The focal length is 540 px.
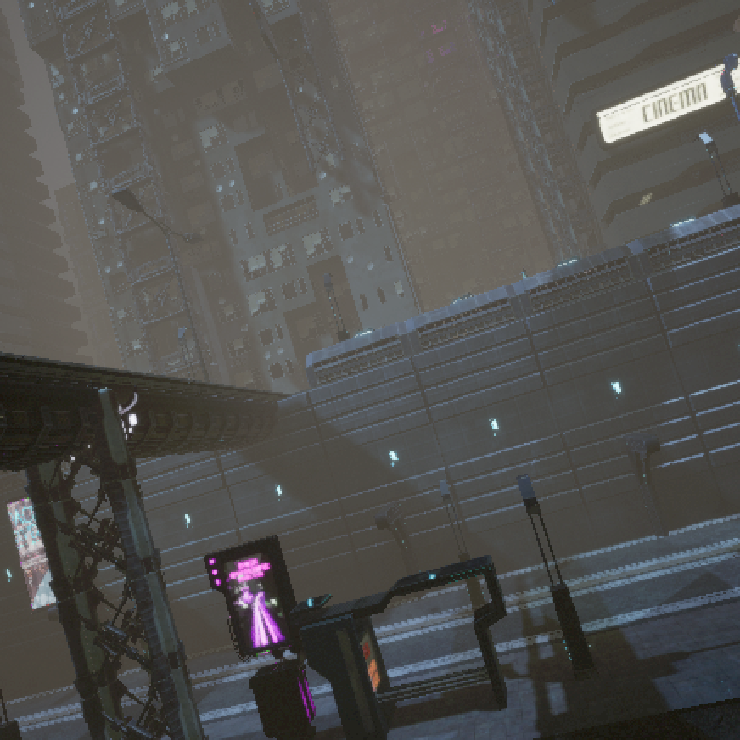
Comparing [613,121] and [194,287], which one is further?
[194,287]

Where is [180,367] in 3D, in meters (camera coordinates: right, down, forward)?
(-16.09, -0.05, 47.31)

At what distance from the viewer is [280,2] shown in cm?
4497

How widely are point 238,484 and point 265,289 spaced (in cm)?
2080

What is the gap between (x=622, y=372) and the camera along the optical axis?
26230 millimetres

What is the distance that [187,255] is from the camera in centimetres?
4913

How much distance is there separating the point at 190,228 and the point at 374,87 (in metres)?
38.0

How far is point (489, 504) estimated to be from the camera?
87.9ft

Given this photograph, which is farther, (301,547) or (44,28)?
(44,28)

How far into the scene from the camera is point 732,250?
2553cm

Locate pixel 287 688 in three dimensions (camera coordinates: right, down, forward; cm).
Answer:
(-240, 938, 1542)

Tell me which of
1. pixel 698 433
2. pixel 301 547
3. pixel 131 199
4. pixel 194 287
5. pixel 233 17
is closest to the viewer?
pixel 698 433

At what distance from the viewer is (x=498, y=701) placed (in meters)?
13.8

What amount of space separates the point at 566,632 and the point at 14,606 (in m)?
32.7

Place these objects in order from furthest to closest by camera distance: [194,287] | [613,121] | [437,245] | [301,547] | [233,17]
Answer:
[437,245] → [233,17] → [194,287] → [613,121] → [301,547]

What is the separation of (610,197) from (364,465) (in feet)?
85.2

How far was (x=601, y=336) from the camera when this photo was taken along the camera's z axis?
1040 inches

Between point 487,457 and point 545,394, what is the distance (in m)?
4.28

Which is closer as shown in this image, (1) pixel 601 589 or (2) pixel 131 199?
(1) pixel 601 589

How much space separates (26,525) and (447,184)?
5744 centimetres

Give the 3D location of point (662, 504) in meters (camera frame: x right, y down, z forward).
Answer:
(14.13, 6.54, 25.20)

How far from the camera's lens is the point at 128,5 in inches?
1888

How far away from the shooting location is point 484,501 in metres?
26.8
